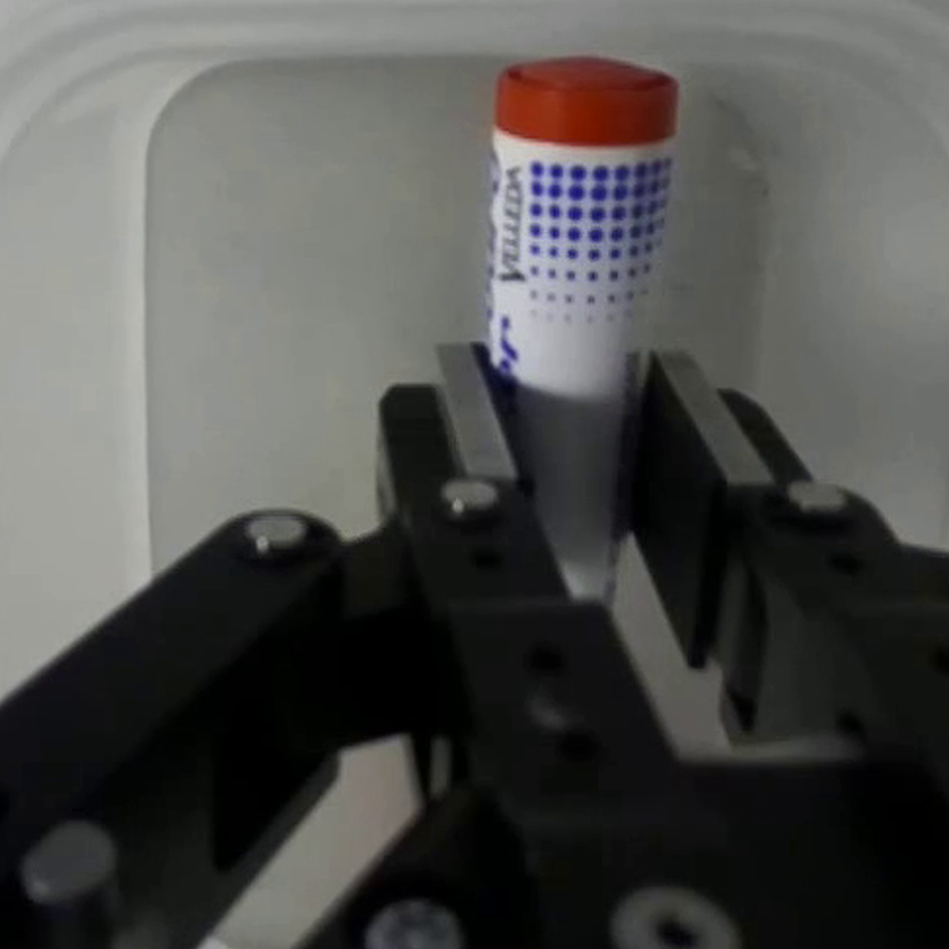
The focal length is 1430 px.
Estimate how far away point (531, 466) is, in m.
0.166
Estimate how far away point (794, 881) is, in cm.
8.4
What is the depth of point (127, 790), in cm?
9.5
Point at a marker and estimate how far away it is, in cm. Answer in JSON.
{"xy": [585, 110], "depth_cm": 15.0}
